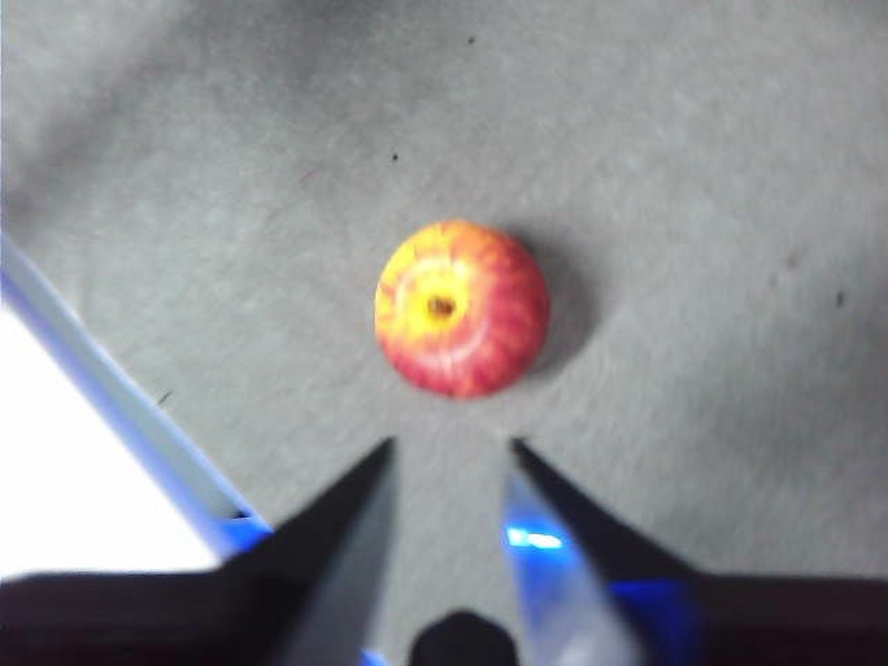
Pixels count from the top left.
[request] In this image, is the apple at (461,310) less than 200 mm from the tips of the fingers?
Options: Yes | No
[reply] Yes
